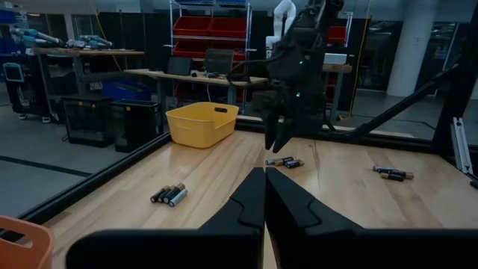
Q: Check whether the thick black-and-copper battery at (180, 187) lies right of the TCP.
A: no
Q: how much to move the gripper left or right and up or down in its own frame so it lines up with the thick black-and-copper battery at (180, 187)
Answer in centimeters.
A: left by 11.6 centimeters / down by 17.1 centimeters
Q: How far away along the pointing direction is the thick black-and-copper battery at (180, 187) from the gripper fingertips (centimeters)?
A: approx. 27.0 centimeters
